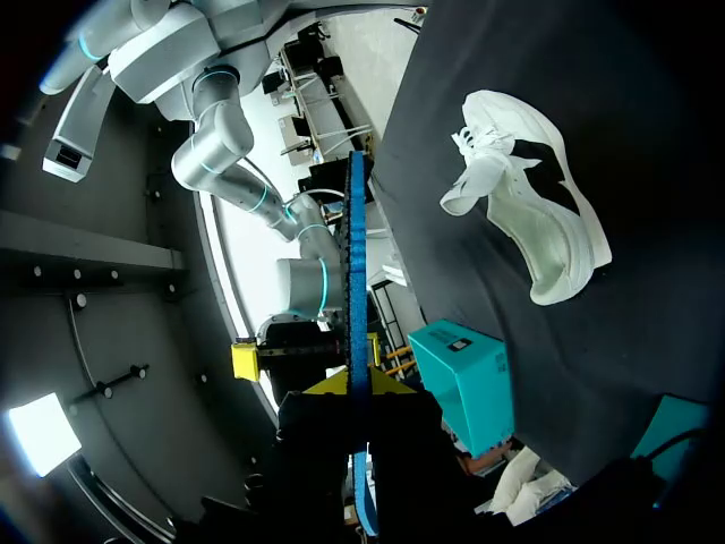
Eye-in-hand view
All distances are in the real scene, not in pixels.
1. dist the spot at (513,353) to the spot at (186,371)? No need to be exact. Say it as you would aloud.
Eleven feet.
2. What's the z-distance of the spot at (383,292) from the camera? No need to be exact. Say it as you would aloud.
Eleven feet.
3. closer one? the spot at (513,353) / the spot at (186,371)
The spot at (513,353).
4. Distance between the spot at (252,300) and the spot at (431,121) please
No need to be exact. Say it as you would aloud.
Eleven feet.
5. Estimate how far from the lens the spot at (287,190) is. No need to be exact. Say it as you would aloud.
Eleven feet.
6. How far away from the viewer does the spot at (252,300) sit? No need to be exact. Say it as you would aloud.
Eleven feet.
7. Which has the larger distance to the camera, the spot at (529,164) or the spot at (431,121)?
The spot at (431,121).
